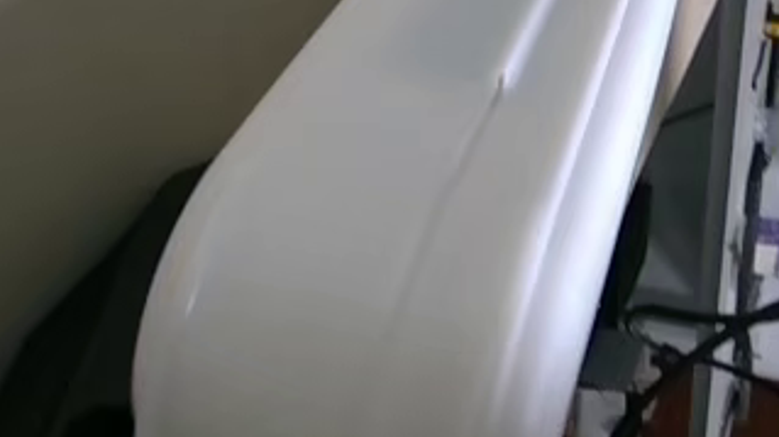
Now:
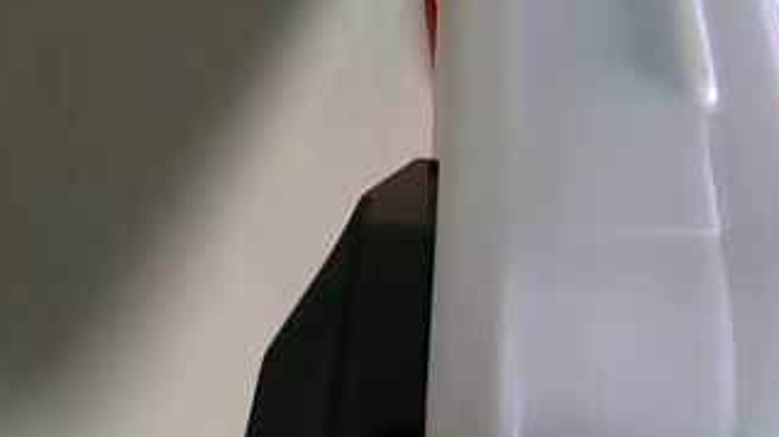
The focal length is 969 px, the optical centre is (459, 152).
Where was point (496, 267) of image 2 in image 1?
moved
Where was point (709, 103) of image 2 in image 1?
moved
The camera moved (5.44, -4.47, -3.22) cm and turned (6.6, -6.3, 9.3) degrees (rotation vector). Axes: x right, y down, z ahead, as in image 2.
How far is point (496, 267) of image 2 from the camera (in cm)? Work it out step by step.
Match in image 1: it moved, so can't triangulate
Estimated depth ≈ 7.6 cm
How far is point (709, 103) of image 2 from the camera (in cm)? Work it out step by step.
Match in image 1: it moved, so can't triangulate
Estimated depth ≈ 8.5 cm
